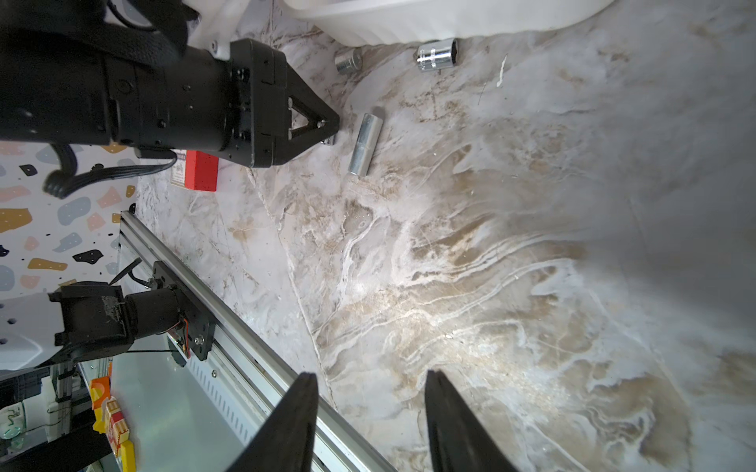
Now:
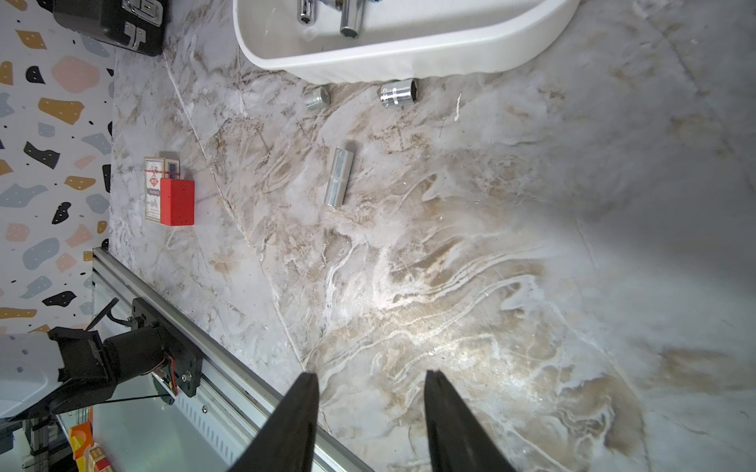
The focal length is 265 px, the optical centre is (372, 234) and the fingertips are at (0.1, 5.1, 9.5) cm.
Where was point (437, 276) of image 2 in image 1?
[463, 254]
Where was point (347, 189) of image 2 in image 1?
[372, 159]
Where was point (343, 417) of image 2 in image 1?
[350, 394]
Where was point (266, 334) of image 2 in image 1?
[279, 305]
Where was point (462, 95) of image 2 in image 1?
[508, 58]
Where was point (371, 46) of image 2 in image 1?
out of view
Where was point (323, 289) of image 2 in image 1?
[339, 262]
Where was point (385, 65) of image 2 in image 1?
[427, 18]
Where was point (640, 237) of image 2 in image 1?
[708, 221]
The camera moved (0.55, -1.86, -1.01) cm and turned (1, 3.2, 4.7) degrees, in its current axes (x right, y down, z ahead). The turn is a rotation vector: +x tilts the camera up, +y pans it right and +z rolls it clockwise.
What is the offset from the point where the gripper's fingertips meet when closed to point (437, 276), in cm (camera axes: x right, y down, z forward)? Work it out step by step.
In image 1: (463, 254)
Lens distortion: small, but non-square pixels can throw off triangulation
Depth by eye ≈ 21.2 cm
Right of the camera ≈ 5.2 cm
Down from the camera ≈ 3.1 cm
From the fingertips = (right, down, depth) - fingertips = (5.2, 3.1, 21.2) - (0.1, 5.1, 9.5) = (5.1, -2.0, 11.7) cm
Is that point where the fingertips would close? no
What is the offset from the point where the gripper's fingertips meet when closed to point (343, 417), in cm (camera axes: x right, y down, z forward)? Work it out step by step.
In image 1: (350, 394)
Lens distortion: small, but non-square pixels can throw off triangulation
Depth by eye ≈ 26.6 cm
Right of the camera ≈ -2.8 cm
Down from the camera ≈ 17.1 cm
From the fingertips = (right, down, depth) - fingertips = (-2.8, 17.1, 26.6) - (0.1, 5.1, 9.5) = (-2.9, 12.0, 17.1) cm
Is that point where the fingertips would close? no
